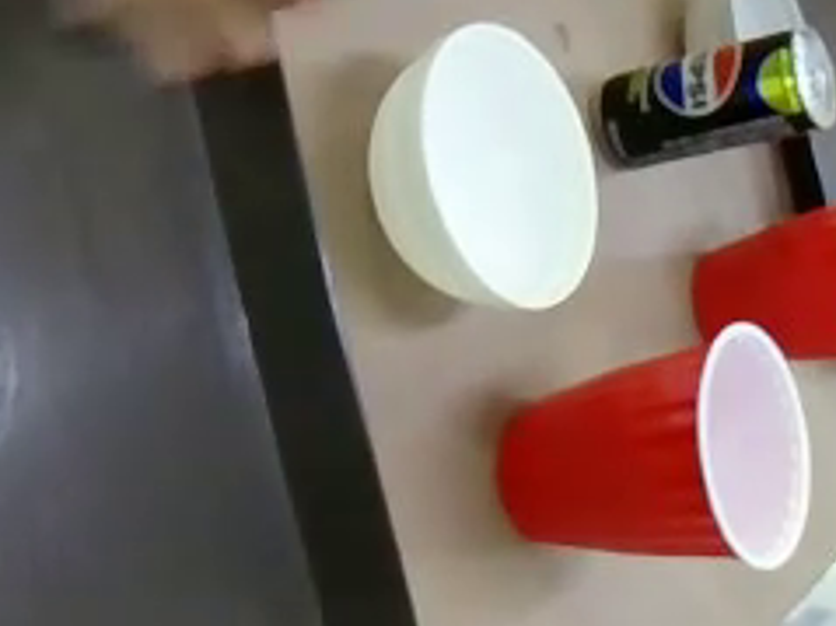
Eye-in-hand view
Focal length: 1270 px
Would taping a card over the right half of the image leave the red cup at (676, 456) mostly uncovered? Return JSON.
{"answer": "no"}

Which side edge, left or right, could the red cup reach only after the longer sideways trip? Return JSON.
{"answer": "left"}

